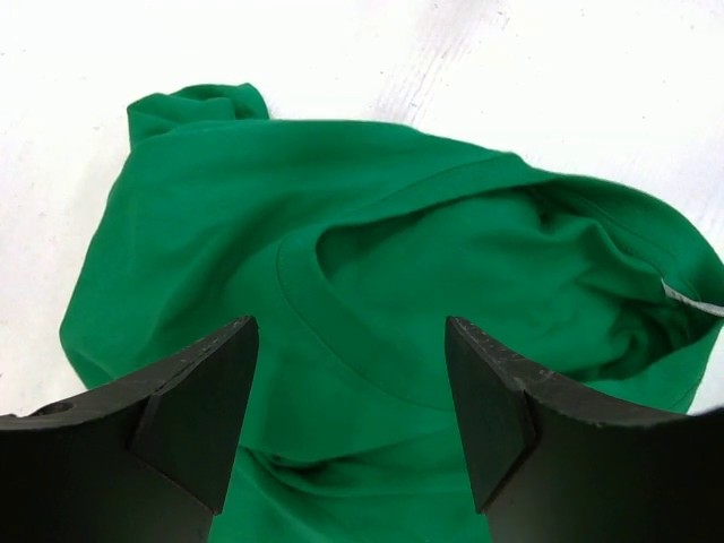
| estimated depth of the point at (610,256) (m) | 0.202 |
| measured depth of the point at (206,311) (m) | 0.188 |
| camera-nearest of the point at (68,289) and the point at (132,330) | point at (132,330) |
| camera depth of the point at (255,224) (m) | 0.192 |
